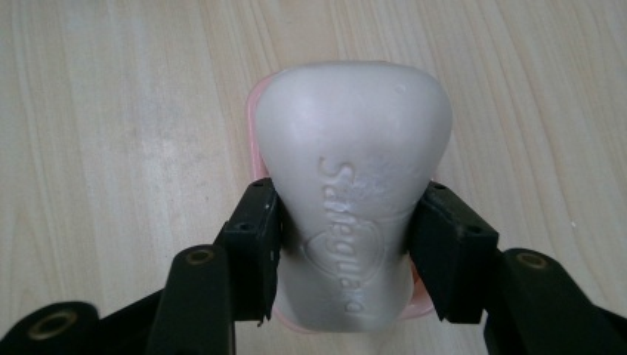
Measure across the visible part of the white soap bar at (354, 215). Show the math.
Real span ≈ 7.3 cm
Endpoints: (354, 62), (354, 330)
Span in pixels = 330 − 62 = 268 px
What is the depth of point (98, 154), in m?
0.180
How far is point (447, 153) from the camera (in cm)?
18.3
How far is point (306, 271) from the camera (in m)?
0.089
